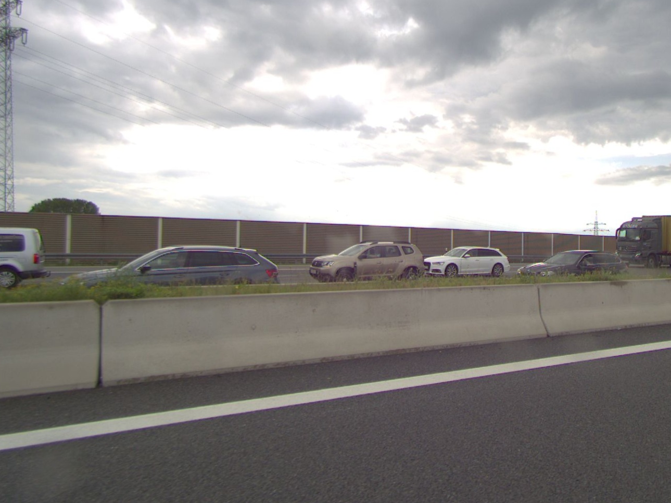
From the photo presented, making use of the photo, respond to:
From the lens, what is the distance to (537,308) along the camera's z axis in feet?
25.5

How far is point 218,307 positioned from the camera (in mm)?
5887

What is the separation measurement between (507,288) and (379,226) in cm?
3518

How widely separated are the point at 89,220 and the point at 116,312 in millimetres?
30860

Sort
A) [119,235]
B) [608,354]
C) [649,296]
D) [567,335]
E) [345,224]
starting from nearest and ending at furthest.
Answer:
[608,354] → [567,335] → [649,296] → [119,235] → [345,224]

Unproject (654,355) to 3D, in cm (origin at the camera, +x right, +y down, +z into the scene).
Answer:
(410, 130, 620)

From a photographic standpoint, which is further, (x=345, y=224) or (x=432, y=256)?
(x=345, y=224)

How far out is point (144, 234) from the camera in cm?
3470

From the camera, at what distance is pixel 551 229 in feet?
178

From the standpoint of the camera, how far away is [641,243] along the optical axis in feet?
120

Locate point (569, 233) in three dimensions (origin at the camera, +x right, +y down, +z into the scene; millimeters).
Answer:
(26784, -1981, 55959)

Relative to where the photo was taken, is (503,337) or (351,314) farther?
(503,337)

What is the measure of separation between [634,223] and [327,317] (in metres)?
38.8

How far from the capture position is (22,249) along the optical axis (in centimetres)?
1738

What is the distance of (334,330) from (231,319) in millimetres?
1246

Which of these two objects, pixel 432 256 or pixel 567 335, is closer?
pixel 567 335

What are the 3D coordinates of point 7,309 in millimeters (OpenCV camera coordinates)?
(-2969, 502, 5136)

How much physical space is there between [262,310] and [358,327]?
124cm

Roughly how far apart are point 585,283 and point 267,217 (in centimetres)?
3122

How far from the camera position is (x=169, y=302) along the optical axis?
18.6 ft

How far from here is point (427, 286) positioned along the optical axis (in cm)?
695

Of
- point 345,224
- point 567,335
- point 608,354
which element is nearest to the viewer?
point 608,354

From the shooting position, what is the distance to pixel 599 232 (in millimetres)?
59005
